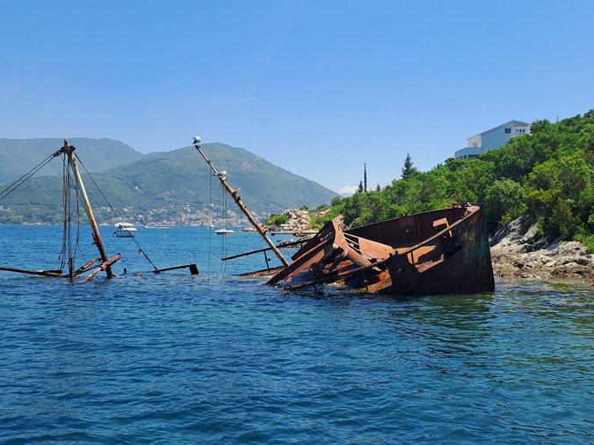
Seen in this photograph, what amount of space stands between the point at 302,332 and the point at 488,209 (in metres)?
34.3

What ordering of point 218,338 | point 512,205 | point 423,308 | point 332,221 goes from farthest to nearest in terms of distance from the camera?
point 512,205, point 332,221, point 423,308, point 218,338

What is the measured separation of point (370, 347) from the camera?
14635 mm

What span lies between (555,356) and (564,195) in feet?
87.9

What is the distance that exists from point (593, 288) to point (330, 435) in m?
21.2

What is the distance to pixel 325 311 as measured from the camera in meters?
20.7

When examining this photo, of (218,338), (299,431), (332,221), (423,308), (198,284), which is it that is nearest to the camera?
(299,431)

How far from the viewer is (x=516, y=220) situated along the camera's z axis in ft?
135

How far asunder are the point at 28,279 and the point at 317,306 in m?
23.1

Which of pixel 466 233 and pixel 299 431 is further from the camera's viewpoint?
pixel 466 233

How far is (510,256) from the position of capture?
3464 centimetres

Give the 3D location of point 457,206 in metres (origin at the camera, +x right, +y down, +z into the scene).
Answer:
(8.33, -0.83, 25.59)

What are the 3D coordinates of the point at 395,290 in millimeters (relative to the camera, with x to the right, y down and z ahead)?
(4650, 3233, 23409)

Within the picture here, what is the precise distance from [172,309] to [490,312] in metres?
13.4

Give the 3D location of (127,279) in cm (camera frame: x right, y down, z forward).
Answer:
(-1173, 394, 3440)

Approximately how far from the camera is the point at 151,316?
2042 cm

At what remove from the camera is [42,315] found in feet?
68.2

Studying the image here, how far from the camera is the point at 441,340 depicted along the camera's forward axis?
1517 centimetres

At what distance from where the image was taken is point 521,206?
4210 centimetres

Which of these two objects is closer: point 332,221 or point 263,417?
point 263,417

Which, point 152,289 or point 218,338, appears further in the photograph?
point 152,289

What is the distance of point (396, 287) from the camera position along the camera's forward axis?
76.2 feet

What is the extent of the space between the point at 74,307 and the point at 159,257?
141 feet
